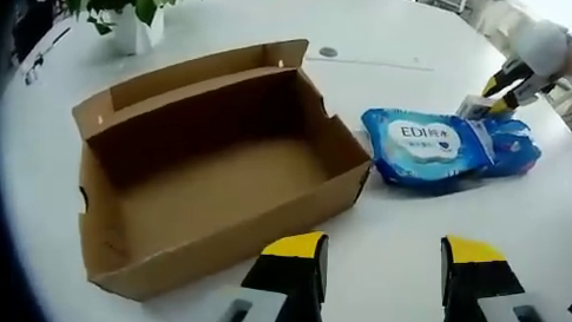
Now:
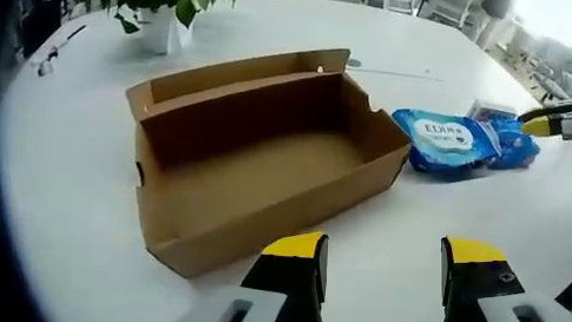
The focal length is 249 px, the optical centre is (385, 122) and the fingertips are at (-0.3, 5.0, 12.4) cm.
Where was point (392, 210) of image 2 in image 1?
[359, 230]
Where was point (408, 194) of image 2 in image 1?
[378, 211]
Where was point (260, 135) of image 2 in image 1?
[212, 143]
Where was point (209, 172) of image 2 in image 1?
[163, 190]
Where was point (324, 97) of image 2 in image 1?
[281, 97]
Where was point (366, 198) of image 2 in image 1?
[323, 220]
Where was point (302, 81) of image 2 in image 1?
[255, 80]
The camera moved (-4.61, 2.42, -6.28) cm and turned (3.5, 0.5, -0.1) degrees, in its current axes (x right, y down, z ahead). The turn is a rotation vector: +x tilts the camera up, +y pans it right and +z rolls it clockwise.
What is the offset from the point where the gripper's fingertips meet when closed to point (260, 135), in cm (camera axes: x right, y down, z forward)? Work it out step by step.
In image 1: (212, 143)
Lens distortion: too large to triangulate
Depth by eye ≈ 32.0 cm
Right of the camera ≈ -17.7 cm
Down from the camera ≈ 1.7 cm
From the fingertips = (right, down, depth) - fingertips = (-17.7, 1.7, 32.0) - (-0.3, 5.0, 12.4) = (-17.4, -3.3, 19.6) cm
If I closed now, would that point be between the fingertips? no
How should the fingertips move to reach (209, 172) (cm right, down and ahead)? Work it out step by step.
In image 1: (163, 190)
Lens distortion: too large to triangulate
Depth by eye ≈ 25.4 cm
Right of the camera ≈ -22.3 cm
Down from the camera ≈ 6.3 cm
From the fingertips = (right, down, depth) - fingertips = (-22.3, 6.3, 25.4) - (-0.3, 5.0, 12.4) = (-22.0, 1.3, 13.0) cm
If I closed now, would that point be between the fingertips? no
